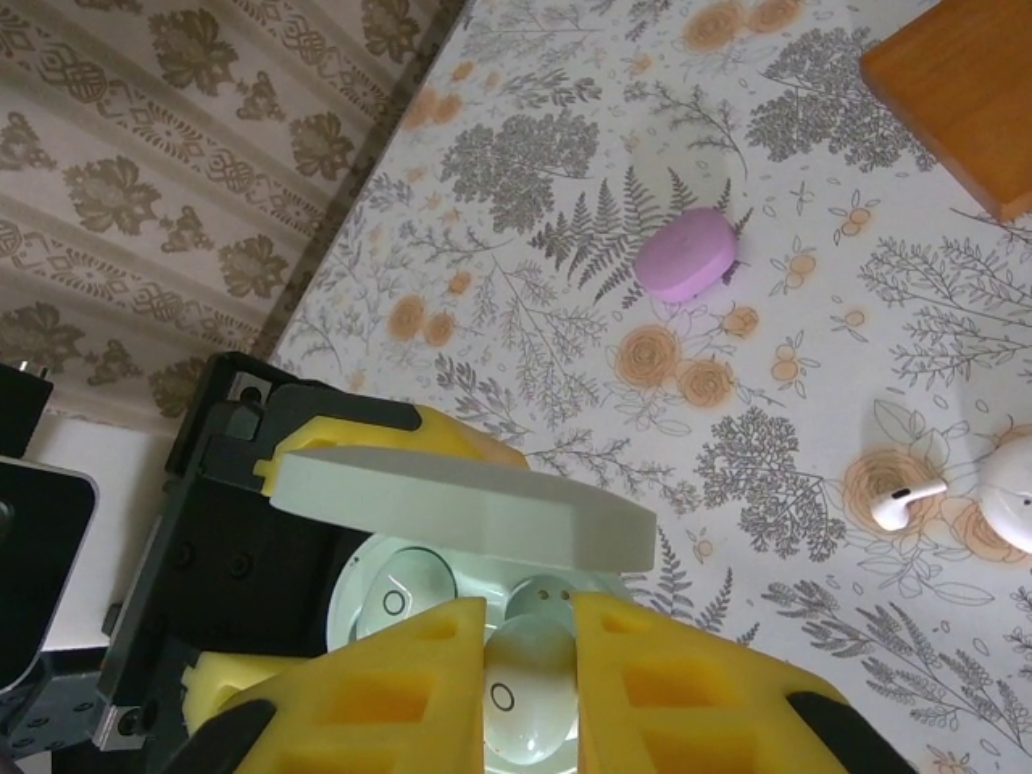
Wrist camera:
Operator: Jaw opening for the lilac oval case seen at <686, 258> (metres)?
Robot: 0.058 m
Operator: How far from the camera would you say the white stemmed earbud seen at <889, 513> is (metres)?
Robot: 0.277 m
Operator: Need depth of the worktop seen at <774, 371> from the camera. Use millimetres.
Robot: 335 mm
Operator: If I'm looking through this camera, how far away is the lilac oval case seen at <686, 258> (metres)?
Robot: 0.355 m
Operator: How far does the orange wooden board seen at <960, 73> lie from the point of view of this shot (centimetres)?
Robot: 31.1 cm
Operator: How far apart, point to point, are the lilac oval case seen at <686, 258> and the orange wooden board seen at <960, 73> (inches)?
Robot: 6.2 in
